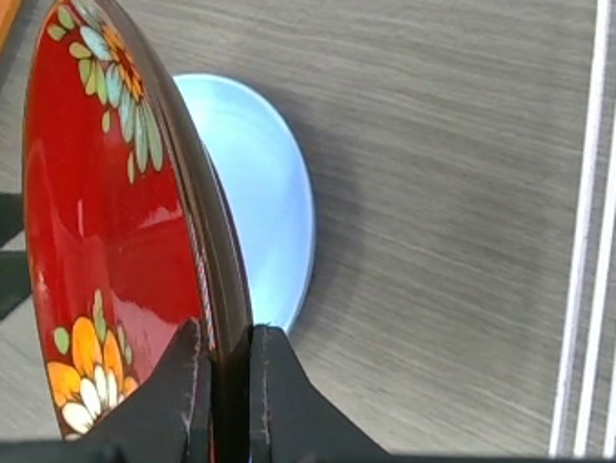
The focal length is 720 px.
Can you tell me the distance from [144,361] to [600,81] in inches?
10.02

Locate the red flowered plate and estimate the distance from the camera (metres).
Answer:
(104, 236), 0.202 metres

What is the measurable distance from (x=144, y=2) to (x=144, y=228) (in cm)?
34.8

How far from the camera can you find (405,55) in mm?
386

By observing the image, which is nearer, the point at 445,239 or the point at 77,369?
the point at 77,369

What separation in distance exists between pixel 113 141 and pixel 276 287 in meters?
0.214

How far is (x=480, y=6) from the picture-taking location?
0.371 meters

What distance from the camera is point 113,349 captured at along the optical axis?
0.209 metres

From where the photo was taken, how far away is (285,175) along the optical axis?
394mm

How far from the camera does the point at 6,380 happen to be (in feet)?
1.596

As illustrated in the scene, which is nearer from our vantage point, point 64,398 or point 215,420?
point 215,420

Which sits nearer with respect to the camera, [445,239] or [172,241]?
[172,241]

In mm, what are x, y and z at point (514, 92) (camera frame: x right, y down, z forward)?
(99, -67, 356)

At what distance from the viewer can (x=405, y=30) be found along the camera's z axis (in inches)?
15.30

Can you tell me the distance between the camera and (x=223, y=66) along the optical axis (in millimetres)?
441

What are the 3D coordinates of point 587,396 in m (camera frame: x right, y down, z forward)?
(0.122, 0.072, 0.319)

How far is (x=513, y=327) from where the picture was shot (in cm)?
33.8

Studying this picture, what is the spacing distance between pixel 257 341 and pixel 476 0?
297mm
